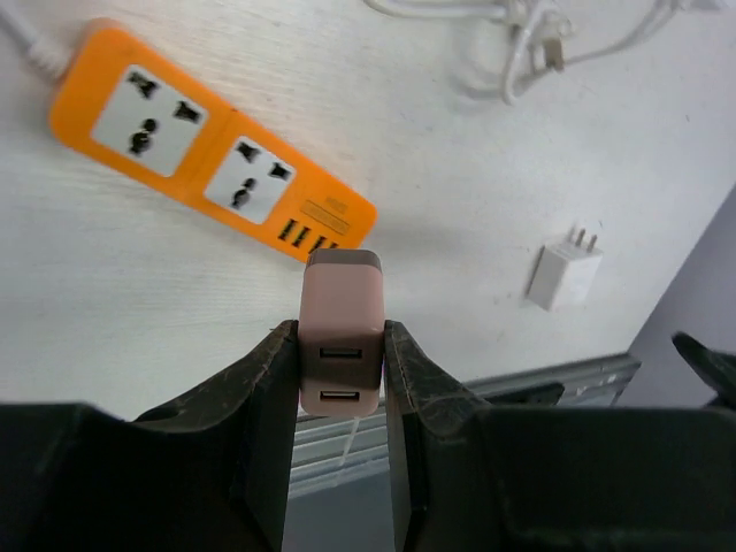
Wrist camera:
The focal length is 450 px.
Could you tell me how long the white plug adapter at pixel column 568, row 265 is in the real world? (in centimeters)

8.0 cm end to end.

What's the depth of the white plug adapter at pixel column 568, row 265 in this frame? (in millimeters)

Somewhere near 396 mm.

